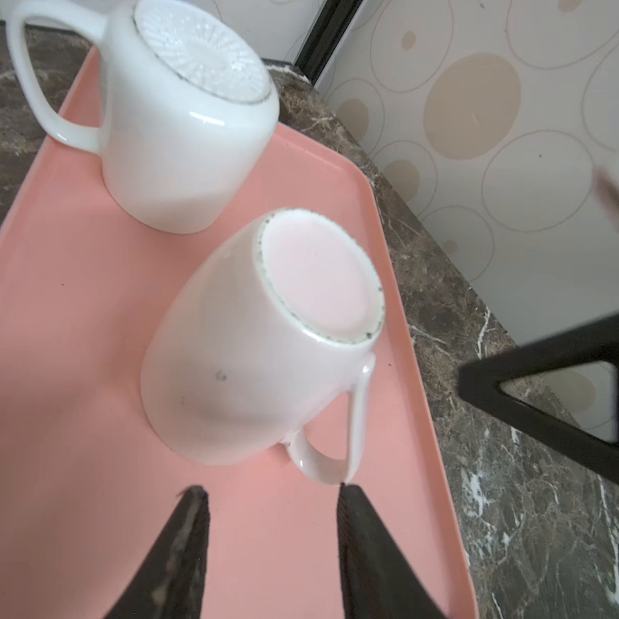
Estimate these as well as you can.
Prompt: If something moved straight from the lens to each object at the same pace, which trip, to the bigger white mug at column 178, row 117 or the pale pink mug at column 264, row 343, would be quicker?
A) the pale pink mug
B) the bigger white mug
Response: A

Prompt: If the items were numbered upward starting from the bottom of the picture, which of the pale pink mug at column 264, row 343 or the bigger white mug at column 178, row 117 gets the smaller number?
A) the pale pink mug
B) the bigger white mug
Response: A

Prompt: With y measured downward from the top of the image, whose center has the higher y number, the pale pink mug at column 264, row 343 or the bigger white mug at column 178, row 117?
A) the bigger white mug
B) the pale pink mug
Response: B

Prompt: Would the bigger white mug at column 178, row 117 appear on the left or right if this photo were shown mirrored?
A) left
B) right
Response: B

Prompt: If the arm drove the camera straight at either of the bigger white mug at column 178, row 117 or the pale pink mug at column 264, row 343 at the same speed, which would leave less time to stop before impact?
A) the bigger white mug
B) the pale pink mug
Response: B

